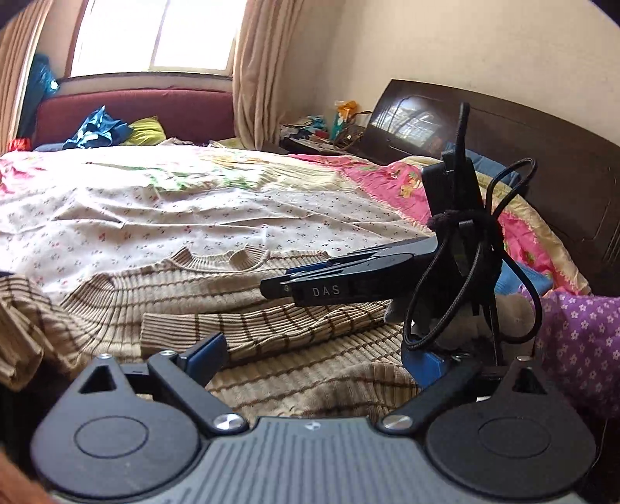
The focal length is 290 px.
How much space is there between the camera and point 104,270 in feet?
1.075

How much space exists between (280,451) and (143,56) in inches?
103.76

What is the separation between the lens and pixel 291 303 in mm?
364

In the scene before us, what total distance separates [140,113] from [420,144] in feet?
6.083

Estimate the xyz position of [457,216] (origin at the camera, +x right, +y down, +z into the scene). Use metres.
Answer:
(0.075, -0.027, 0.134)

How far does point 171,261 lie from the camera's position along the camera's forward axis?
361mm

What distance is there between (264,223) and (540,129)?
3.634ft

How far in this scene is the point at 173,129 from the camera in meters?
1.757

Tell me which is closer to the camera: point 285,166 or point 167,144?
point 285,166

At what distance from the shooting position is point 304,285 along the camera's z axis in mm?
190

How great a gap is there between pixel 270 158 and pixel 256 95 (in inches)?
43.28

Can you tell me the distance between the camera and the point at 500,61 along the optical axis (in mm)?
882

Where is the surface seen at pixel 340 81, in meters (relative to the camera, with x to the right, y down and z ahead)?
(0.217, -1.478, 1.925)

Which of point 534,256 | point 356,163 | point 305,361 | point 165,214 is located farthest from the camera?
point 356,163

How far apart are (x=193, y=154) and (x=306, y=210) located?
23.95 inches

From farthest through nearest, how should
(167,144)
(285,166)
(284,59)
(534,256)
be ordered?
(284,59), (167,144), (285,166), (534,256)

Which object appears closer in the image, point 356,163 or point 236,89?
point 356,163

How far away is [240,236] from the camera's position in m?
0.509

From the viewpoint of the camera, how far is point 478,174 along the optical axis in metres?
0.861

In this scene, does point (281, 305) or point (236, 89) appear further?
point (236, 89)

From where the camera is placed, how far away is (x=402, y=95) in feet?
4.516

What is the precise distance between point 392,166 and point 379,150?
1.566ft

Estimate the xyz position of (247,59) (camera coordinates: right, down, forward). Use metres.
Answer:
(-0.483, -1.545, 1.683)
